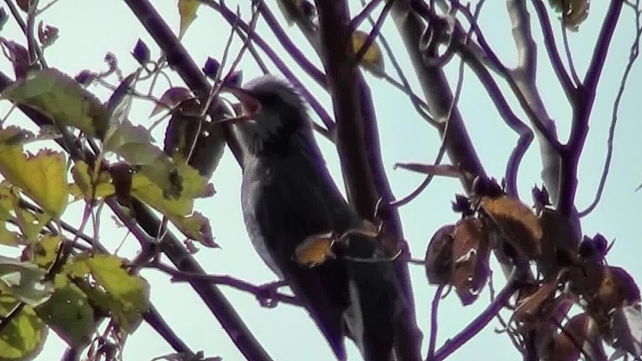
<question>Check the length of the curled dry leaf at [470, 259]. I need it in millimeters. Digits only.</question>
<answer>45</answer>
<question>Report the point-to-point distance between the yellow leaf at [112, 288] and the curled dry leaf at [470, 259]. I need it in millimeters. Digits only.</question>
<answer>190</answer>
<question>Planning a pinch grasp on the curled dry leaf at [470, 259]: how wide is it? I need it in millimeters. Digits only.</question>
<answer>19</answer>
<question>Distance of the yellow leaf at [112, 288] from the lens? I need it in millimeters. Digits only.</question>
<answer>588</answer>
